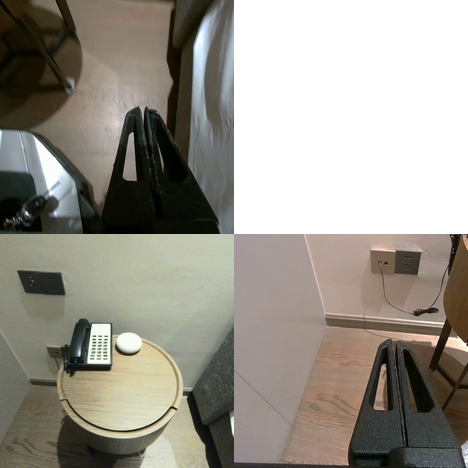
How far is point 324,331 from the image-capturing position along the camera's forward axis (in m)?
1.138

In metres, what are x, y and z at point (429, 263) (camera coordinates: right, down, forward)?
(0.292, -0.330, 0.762)

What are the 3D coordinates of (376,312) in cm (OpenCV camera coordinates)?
(12.7, -18.7, 102.0)

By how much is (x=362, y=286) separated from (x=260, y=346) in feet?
1.899

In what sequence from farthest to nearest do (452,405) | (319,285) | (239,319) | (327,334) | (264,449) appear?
(327,334) > (319,285) > (452,405) > (264,449) > (239,319)

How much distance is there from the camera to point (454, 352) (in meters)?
0.975

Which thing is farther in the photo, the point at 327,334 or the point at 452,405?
the point at 327,334

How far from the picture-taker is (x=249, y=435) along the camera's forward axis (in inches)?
17.87

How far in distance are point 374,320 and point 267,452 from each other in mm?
732

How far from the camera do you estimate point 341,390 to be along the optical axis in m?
0.922

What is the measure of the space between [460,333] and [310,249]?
2.154 feet

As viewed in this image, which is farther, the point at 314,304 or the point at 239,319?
the point at 314,304

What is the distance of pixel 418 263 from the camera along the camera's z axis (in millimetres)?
771

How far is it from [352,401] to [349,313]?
44.0cm

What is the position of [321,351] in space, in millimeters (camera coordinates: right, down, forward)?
(-140, 4, 1068)

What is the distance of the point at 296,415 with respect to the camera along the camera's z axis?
87.8cm

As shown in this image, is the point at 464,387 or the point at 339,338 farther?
the point at 339,338

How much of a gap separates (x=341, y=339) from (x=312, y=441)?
1.666ft

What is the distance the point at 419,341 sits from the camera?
1.036 m

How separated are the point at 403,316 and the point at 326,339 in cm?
40.9

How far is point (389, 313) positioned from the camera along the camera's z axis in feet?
3.293

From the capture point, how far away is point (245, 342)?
16.22 inches

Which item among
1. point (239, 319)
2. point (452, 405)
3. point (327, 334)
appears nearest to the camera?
point (239, 319)
